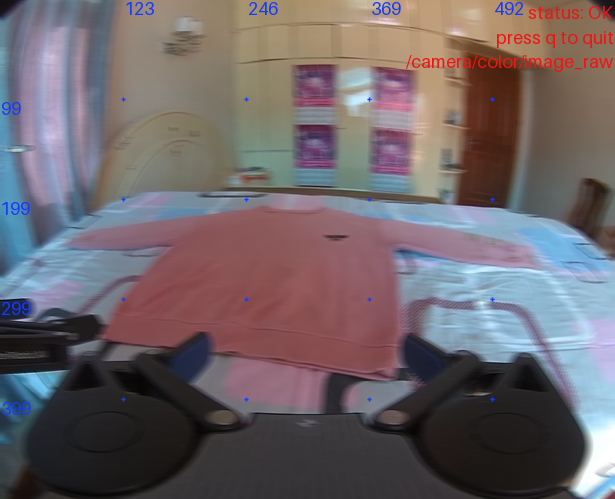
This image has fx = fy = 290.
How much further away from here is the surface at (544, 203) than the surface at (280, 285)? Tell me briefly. My estimate is 1.88 metres.
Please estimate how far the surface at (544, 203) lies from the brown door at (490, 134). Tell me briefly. roughly 0.99 metres
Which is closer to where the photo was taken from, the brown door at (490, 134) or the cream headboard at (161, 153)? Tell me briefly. The cream headboard is in front.
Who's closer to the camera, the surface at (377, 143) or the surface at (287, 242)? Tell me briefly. Pretty sure it's the surface at (287, 242).
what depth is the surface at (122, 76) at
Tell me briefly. Its depth is about 1.02 metres.
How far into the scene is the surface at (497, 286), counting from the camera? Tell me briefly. 0.42 metres.
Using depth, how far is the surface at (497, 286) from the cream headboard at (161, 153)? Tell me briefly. Roughly 1.84 metres.
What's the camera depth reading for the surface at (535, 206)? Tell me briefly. The camera is 2.48 metres from the surface at (535, 206).
